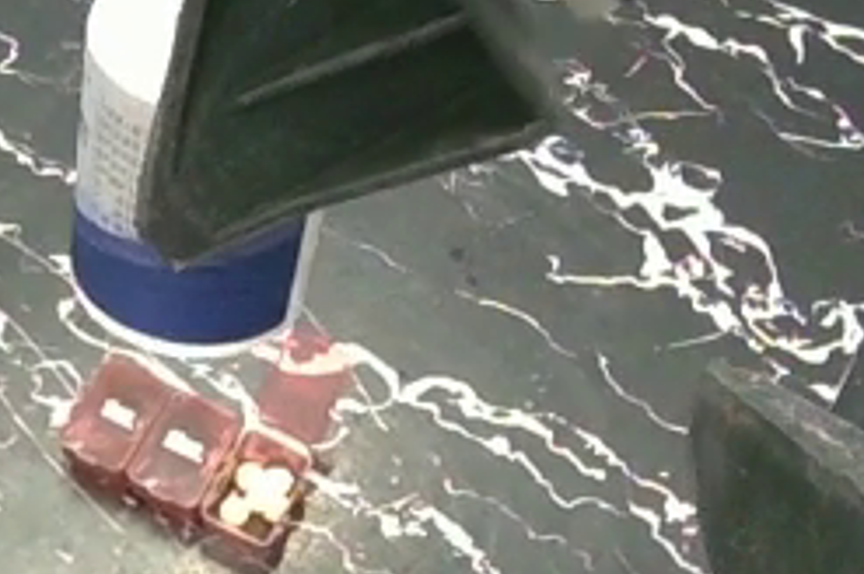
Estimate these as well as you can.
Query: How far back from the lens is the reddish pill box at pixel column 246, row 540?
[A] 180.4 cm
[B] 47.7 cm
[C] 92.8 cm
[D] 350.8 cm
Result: B
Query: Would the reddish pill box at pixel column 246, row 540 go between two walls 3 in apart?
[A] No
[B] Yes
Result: B
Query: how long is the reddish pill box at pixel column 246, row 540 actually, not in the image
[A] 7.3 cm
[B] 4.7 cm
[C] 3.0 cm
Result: B
